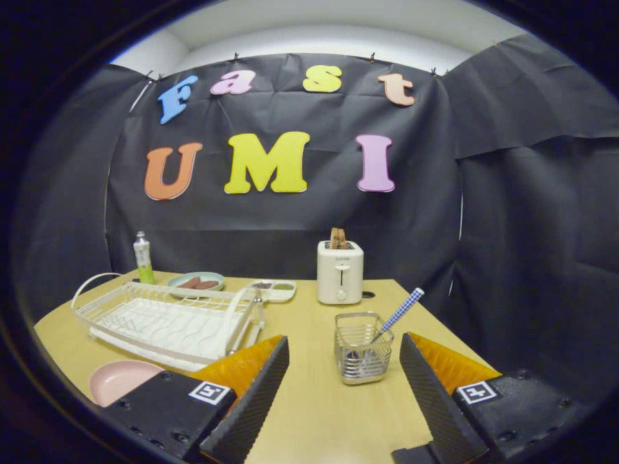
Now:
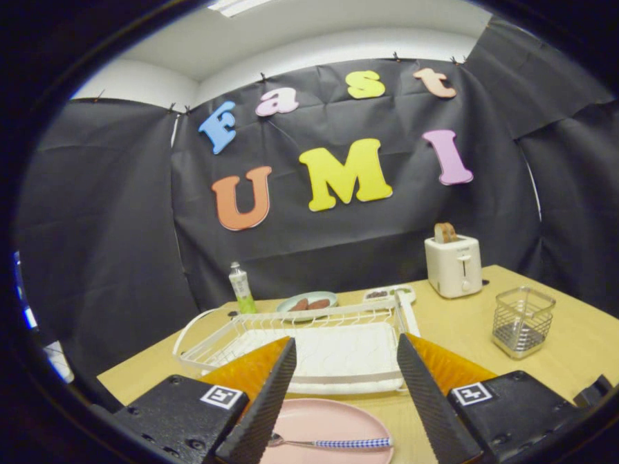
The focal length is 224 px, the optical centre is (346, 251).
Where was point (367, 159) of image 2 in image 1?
[291, 151]
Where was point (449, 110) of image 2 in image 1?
[398, 118]
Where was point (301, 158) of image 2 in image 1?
[231, 140]
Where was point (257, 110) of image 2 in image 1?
[212, 88]
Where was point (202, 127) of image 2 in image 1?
[161, 96]
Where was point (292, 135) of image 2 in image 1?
[232, 116]
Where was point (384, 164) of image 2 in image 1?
[307, 160]
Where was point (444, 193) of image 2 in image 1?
[358, 198]
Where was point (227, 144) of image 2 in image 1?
[174, 116]
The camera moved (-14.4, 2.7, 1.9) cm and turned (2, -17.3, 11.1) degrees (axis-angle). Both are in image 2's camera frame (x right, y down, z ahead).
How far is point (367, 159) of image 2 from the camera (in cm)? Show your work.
In image 1: (291, 151)
Lens distortion: too large to triangulate
Estimated depth ≈ 86.1 cm
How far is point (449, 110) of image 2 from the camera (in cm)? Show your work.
In image 1: (398, 118)
Lens distortion: too large to triangulate
Estimated depth ≈ 77.5 cm
